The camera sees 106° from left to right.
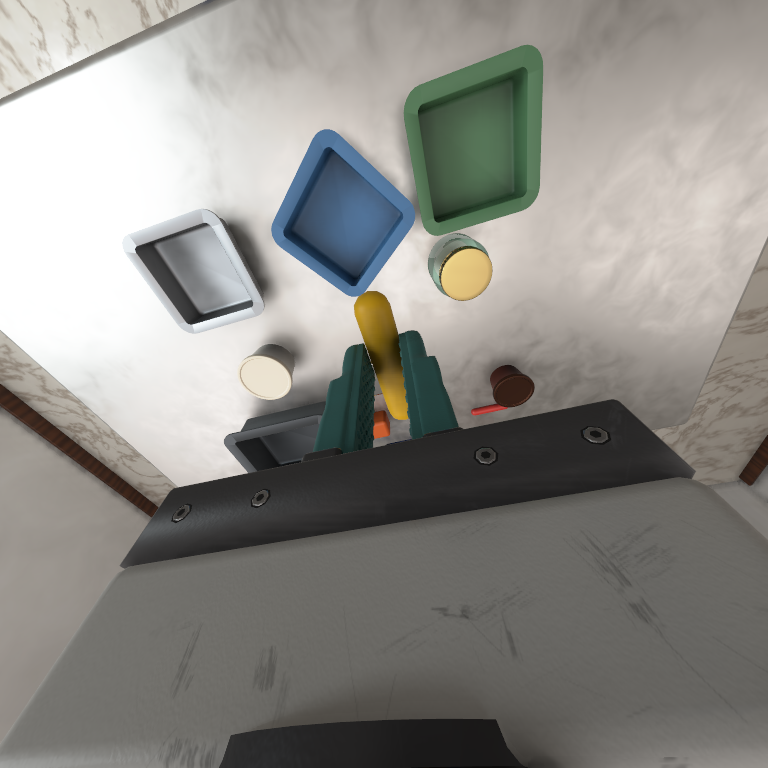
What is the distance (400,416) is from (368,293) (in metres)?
0.07

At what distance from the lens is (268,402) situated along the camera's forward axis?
0.69m

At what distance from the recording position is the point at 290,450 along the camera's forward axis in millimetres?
782

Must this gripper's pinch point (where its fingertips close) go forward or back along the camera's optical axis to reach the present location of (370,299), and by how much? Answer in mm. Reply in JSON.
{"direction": "back", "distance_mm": 22}

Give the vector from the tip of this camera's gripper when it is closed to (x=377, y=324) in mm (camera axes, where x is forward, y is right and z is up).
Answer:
(-18, -4, 12)

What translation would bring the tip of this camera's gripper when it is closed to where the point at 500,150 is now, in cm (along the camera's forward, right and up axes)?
(27.0, 17.0, 32.8)

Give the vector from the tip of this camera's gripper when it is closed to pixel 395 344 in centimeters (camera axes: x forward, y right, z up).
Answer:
(-0.9, 0.5, 0.4)

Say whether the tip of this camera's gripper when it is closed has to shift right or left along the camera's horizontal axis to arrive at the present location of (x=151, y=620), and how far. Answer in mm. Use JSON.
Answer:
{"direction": "left", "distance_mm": 41}

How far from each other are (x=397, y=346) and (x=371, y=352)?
0.01 m

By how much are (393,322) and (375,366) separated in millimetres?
25

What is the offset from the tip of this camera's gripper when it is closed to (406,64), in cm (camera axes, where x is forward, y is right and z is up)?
(22.1, 2.8, 39.9)

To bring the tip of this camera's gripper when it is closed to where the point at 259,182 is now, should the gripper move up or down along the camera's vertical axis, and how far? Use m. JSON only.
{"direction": "up", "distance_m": 0.295}

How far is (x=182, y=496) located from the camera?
73 millimetres

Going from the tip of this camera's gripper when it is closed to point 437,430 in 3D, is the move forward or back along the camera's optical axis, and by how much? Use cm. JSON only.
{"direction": "back", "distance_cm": 6.8}

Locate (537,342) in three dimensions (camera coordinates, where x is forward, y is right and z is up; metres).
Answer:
(0.607, 0.325, 0.088)

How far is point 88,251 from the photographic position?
0.49m

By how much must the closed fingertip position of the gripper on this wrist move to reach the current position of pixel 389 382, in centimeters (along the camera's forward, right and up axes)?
(0.1, 0.2, -1.5)

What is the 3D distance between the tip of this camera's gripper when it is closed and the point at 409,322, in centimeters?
44.2

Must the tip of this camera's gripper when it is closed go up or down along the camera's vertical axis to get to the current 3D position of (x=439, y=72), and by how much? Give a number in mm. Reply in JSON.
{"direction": "up", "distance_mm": 394}

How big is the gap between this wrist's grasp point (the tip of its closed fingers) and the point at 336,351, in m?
0.47
